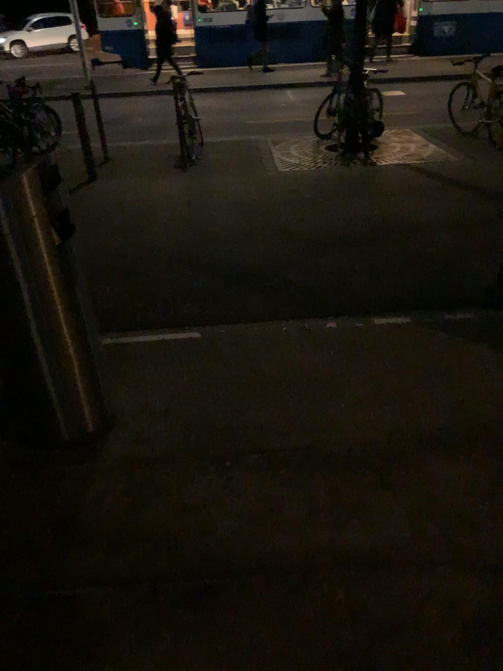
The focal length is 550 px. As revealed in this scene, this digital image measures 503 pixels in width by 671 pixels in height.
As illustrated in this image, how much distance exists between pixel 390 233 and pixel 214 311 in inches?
71.1

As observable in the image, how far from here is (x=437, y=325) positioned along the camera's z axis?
277cm

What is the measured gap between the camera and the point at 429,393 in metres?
2.27

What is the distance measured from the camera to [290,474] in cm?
193

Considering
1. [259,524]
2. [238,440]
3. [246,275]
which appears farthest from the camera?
[246,275]

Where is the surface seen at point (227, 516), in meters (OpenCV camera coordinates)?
(-0.07, 0.61, 1.78)

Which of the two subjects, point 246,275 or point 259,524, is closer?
point 259,524

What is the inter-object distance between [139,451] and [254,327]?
3.23ft

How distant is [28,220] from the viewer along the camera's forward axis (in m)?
1.72

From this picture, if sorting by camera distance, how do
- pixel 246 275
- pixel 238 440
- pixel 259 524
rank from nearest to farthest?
1. pixel 259 524
2. pixel 238 440
3. pixel 246 275

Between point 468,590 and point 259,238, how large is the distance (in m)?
3.26

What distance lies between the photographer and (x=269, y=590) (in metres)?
1.55

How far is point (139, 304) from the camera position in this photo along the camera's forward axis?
352 centimetres

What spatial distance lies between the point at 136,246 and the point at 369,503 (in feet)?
10.3

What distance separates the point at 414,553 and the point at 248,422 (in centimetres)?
79

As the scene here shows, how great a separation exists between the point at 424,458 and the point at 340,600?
64cm

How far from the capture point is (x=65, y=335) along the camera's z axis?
1.92 m

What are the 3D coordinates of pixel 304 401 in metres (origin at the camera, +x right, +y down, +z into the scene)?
(0.22, 0.30, 2.28)

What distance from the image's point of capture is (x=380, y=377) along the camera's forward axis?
2395 mm

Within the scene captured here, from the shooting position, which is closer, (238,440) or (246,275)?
(238,440)

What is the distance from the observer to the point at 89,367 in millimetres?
2055

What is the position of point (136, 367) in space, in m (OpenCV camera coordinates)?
(-0.53, 0.18, 2.59)
